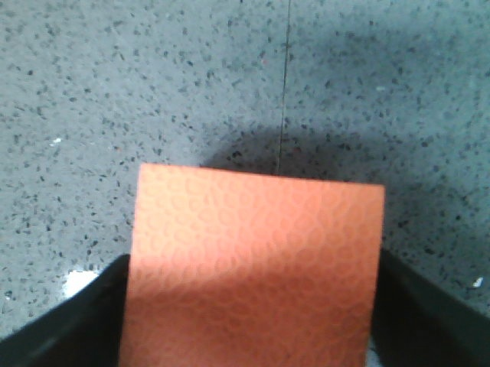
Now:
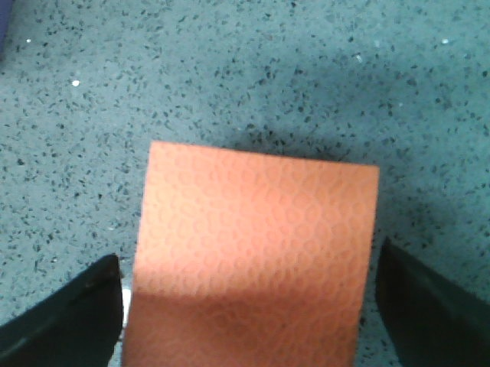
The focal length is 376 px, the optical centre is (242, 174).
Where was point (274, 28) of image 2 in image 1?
out of view
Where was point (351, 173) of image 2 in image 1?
moved
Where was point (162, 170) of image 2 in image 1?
moved
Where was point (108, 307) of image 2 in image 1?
on the gripper
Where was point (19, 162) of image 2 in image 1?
out of view
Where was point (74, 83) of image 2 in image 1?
out of view
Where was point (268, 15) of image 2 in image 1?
out of view
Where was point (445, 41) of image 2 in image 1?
out of view
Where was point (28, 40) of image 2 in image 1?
out of view
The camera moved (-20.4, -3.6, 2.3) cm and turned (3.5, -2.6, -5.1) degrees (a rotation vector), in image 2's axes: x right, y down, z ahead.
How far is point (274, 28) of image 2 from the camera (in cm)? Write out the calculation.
Match in image 1: out of view, so can't triangulate
Depth by eye ≈ 16.5 cm
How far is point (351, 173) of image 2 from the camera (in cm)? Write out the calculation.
Match in image 1: it moved, so can't triangulate
Depth by eye ≈ 9.3 cm
